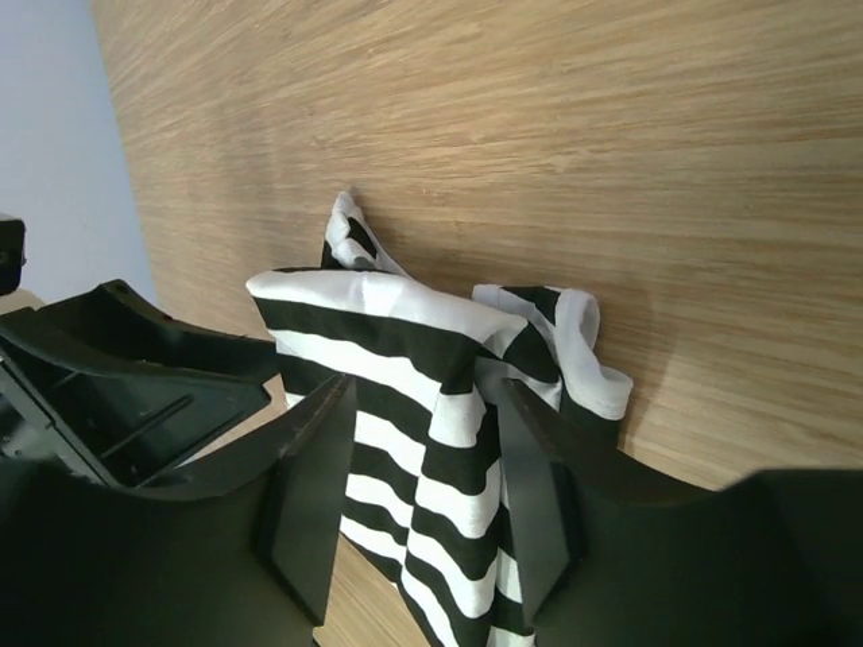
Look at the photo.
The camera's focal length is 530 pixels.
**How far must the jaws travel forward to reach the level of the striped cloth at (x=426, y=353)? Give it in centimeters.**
2.6 centimeters

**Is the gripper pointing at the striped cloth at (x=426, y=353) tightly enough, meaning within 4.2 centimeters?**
yep

